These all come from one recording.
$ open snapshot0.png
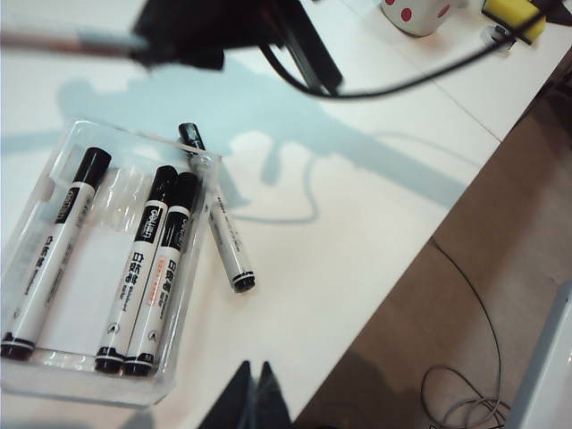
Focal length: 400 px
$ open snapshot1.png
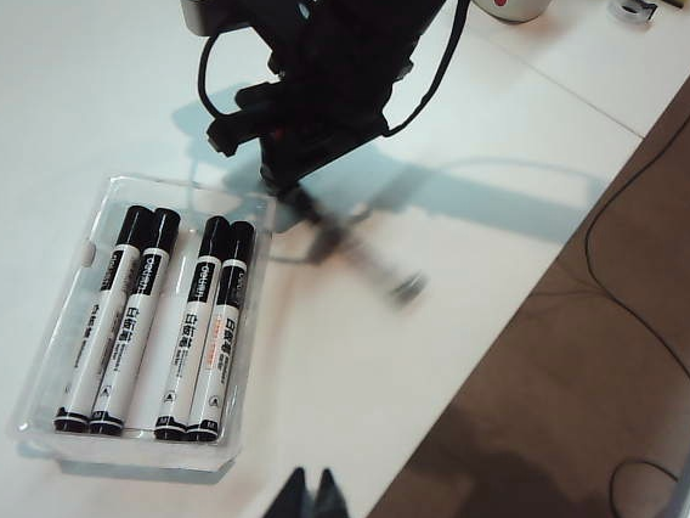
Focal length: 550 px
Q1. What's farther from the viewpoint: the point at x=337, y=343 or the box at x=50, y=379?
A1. the point at x=337, y=343

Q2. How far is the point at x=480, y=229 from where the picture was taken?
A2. 42.4 cm

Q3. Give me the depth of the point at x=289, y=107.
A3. 33.1 cm

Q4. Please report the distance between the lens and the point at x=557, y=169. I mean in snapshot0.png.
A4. 199.4 cm

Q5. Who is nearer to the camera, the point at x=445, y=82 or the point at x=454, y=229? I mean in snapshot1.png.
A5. the point at x=454, y=229

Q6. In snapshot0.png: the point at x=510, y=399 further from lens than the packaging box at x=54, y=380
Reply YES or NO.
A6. YES

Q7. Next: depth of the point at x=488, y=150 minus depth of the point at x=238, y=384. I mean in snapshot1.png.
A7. 18.4 cm

